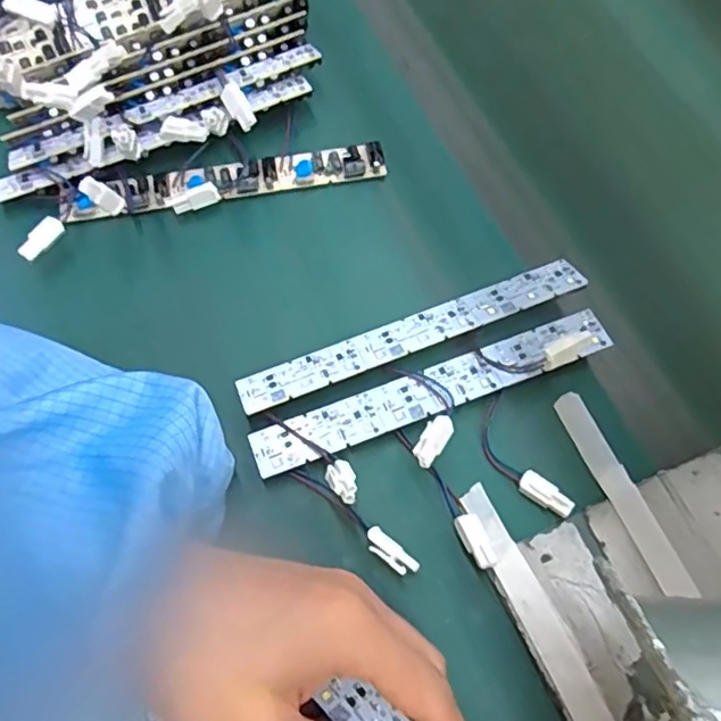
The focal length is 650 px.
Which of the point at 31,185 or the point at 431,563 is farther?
the point at 31,185

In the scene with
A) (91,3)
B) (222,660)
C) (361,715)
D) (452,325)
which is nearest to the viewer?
(222,660)

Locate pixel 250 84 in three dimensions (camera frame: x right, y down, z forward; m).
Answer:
(-0.066, -0.166, 0.391)

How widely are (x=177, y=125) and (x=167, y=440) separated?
0.19 meters

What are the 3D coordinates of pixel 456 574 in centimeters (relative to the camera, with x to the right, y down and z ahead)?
(4.5, 10.0, 30.2)

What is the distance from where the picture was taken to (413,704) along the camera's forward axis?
9.24 inches

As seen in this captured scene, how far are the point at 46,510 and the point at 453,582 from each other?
0.582ft

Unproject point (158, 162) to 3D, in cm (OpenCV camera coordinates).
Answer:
(-12.0, -11.8, 38.7)

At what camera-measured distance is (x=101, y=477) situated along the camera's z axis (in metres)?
0.25

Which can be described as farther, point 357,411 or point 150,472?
point 357,411

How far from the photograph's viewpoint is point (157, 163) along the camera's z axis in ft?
1.27

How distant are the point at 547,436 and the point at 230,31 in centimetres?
31.6

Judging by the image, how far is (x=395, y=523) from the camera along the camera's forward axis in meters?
0.31

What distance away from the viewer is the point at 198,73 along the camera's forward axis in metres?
0.40

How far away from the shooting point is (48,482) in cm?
25.5

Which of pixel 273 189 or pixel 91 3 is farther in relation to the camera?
pixel 91 3

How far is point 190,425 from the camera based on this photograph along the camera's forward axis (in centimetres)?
26.1

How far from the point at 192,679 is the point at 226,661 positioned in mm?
13

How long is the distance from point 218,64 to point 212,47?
1.4 cm

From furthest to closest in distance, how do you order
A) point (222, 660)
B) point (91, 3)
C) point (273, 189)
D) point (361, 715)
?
point (91, 3)
point (273, 189)
point (361, 715)
point (222, 660)

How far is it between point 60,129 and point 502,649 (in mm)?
375

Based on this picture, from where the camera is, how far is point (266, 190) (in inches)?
15.20

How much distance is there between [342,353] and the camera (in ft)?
1.10
